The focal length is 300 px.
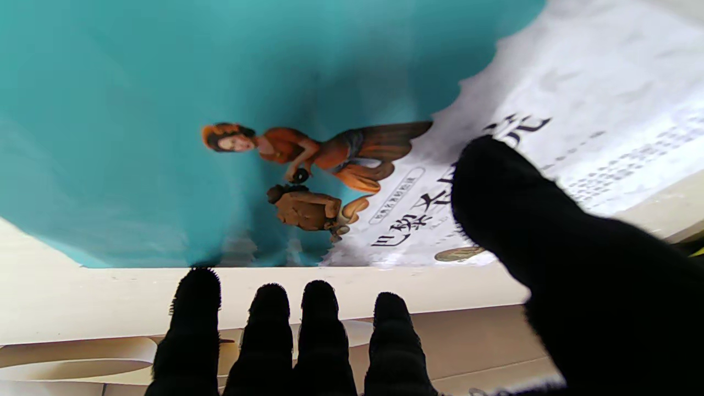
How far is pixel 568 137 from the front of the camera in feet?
0.340

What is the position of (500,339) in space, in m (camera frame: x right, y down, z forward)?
(0.242, 0.214, 0.453)

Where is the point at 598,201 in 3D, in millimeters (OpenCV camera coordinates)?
(129, 2, 149)

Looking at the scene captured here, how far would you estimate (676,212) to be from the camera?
0.597 feet

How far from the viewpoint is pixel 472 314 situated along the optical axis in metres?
0.474

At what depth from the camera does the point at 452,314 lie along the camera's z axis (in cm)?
47.2

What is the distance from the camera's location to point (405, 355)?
0.363ft

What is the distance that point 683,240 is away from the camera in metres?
0.232

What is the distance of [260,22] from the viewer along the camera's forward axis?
62mm

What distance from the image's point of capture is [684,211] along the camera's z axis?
0.183 m

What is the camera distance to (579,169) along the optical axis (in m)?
0.122

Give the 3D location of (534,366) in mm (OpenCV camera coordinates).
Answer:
(282, 246, 433)
